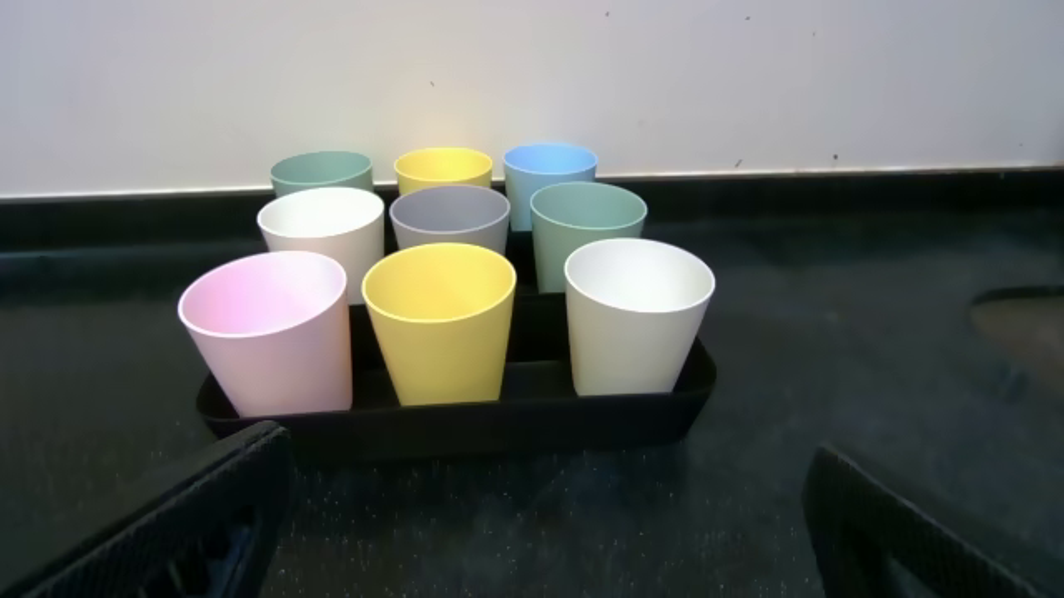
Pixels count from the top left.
Suppose a bug flipped the camera feed horizontally. Would the white cup located at 640,284 then show up to the left or right of the pink cup located at 263,308? Answer: Left.
If the picture were rotated 90 degrees to the right, would the yellow cup located at 438,288 sit above or below the pink cup located at 263,308? Answer: Below.
Suppose someone rolled the white cup located at 640,284 directly at the yellow cup located at 438,288. Would it head toward the left or right of the photo? Answer: Left.
